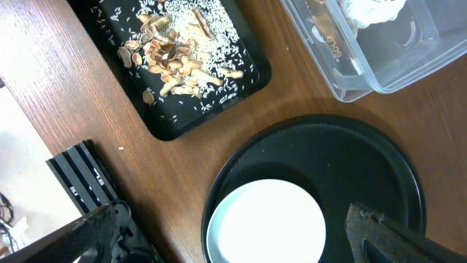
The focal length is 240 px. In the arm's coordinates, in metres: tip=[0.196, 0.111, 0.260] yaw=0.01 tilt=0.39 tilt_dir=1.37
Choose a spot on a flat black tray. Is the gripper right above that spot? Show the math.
Flat black tray: pixel (248, 80)
Going straight down, the gripper lands at: (218, 140)
Gap right in the image ≈ 0.045 m
Gap up in the image ≈ 0.091 m
Image right, in the arm's axes = (cos(yaw), sin(yaw)) = (cos(0.01), sin(0.01)) = (1.000, 0.010)
Image up, in the arm's axes = (-sin(yaw), cos(yaw)) = (-0.010, 1.000)
Move = gap right × image right + gap up × image up = 0.045 × (1.000, 0.010) + 0.091 × (-0.010, 1.000) = (0.044, 0.091) m
Goal = tip + move = (0.196, 0.111) + (0.044, 0.091) = (0.240, 0.202) m
Distance to move = √(0.044² + 0.091²) = 0.101 m
Lined up (within 0.02 m)? 0.101 ≥ 0.02, so no
